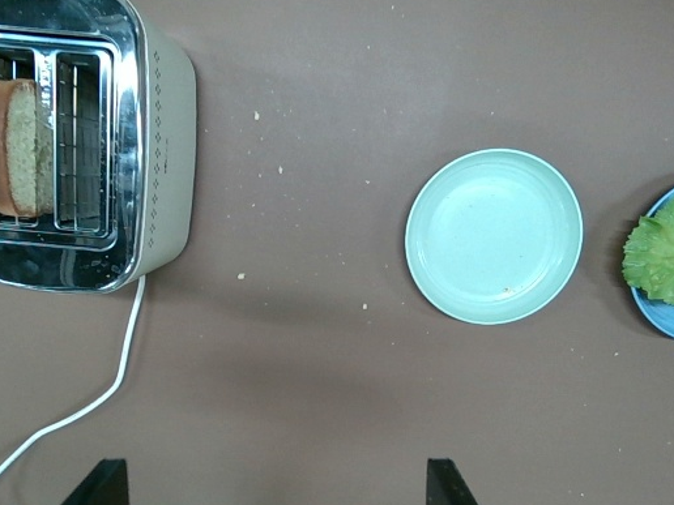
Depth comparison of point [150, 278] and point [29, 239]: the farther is point [150, 278].
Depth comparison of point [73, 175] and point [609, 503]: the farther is point [609, 503].
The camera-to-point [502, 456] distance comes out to 0.64 meters.
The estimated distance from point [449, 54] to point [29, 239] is 0.46 meters.
